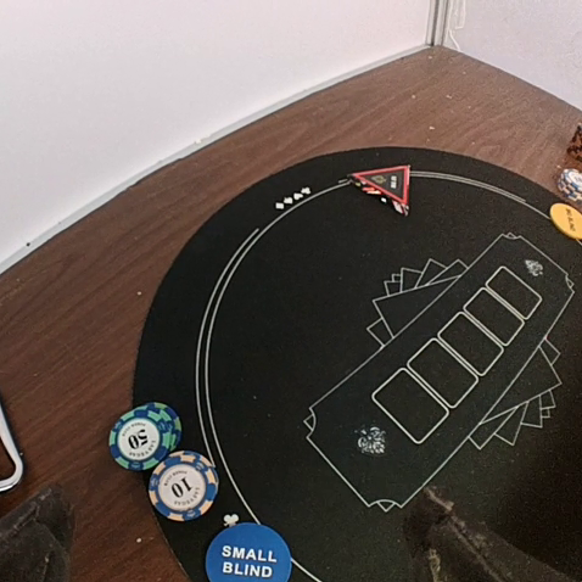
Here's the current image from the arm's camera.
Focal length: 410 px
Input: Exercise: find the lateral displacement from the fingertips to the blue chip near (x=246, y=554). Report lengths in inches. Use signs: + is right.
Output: 0.2
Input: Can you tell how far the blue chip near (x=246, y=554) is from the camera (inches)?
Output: 8.0
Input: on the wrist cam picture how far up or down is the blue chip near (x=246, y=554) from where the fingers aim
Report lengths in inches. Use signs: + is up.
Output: -4.9
